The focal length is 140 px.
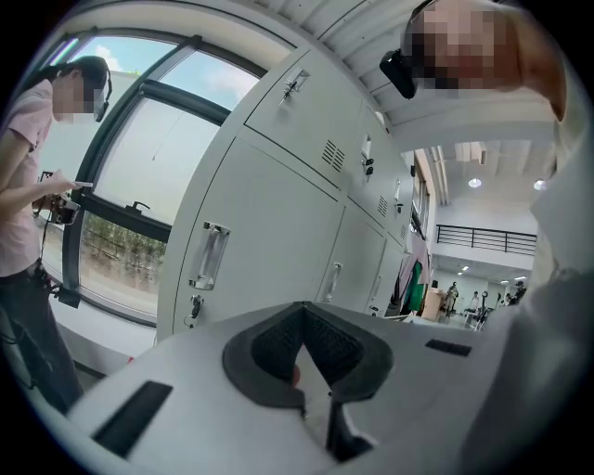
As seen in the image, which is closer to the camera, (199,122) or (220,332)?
(220,332)

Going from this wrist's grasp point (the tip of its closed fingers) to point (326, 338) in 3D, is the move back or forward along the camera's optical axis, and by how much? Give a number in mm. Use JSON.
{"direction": "back", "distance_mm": 33}

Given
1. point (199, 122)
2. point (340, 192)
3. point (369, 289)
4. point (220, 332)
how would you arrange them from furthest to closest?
point (199, 122), point (369, 289), point (340, 192), point (220, 332)

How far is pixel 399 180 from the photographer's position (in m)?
0.569

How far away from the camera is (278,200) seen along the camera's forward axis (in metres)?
0.249

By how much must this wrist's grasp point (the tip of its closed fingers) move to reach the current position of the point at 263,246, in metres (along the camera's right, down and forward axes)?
(-0.069, -0.036, 0.132)

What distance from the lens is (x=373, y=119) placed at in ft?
1.346

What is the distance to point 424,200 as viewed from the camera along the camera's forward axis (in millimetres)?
4173

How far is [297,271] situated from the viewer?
28.9 centimetres

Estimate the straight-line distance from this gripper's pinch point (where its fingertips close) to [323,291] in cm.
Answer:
25.3

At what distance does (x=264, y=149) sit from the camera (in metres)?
0.221

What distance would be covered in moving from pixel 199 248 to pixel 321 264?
25.3 cm

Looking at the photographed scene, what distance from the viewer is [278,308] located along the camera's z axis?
0.317ft

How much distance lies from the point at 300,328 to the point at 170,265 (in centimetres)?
20.2

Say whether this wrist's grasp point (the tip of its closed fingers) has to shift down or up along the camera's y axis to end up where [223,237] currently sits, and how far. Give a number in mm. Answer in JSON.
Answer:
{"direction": "up", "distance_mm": 51}

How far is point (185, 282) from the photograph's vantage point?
0.572ft

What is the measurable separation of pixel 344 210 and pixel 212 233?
0.306m

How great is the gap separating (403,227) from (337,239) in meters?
0.550

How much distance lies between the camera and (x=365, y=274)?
450 millimetres

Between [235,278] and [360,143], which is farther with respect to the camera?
[360,143]

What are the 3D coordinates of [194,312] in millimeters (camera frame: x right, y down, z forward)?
(-169, 124, 182)

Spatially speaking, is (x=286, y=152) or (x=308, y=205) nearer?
(x=286, y=152)

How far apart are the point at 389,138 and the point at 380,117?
0.340 ft

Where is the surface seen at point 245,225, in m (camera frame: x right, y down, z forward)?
(-0.086, -0.017, 0.221)

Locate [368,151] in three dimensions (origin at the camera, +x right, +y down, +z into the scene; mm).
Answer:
(237, -285, 398)

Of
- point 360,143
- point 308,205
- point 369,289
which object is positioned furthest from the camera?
point 369,289

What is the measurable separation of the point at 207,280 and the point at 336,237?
29.1 cm
